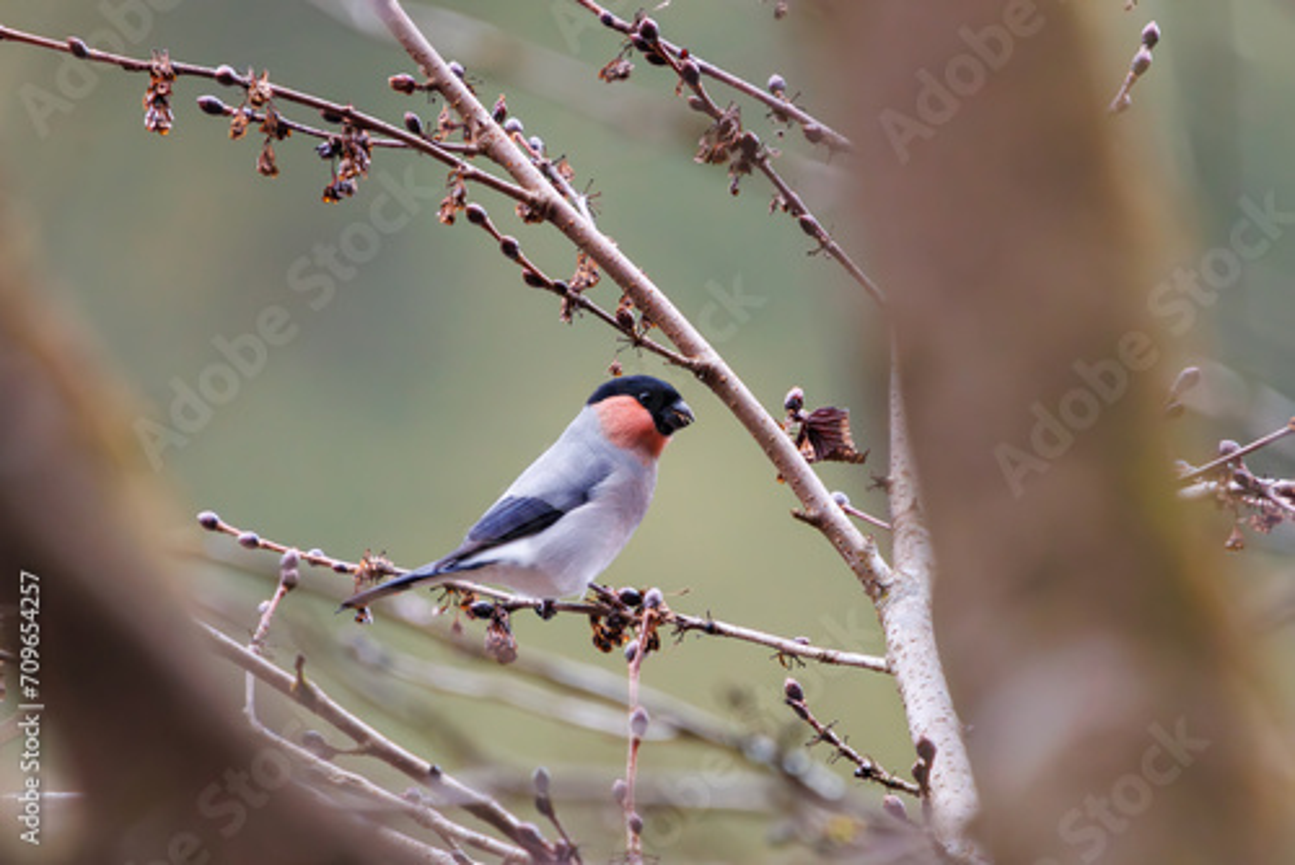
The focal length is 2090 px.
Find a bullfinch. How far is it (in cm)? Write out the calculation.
Position in the image: (568, 501)
Edges: (350, 607), (682, 400)
Apparent size = sqrt((682 - 350)^2 + (607 - 400)^2) = 391 px
True size ≈ 16.7 cm
Distance from the camera = focal length * true size / apparent size = 2090 * 16.7 / 391 = 89.3 cm
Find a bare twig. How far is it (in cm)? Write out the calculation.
Position in the image: (581, 609)
Edges: (203, 527), (887, 666)
Apparent size = sqrt((887 - 203)^2 + (666 - 527)^2) = 698 px
True size ≈ 23.5 cm
Distance from the camera = focal length * true size / apparent size = 2090 * 23.5 / 698 = 70.4 cm
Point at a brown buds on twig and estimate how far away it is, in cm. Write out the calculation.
Position in the image: (840, 744)
Edges: (783, 692), (925, 793)
Apparent size = sqrt((925 - 783)^2 + (793 - 692)^2) = 174 px
True size ≈ 5.5 cm
Distance from the camera = focal length * true size / apparent size = 2090 * 5.5 / 174 = 66.1 cm
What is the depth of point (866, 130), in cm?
46.9
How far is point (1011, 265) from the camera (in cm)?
46.1
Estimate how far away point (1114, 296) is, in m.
0.460
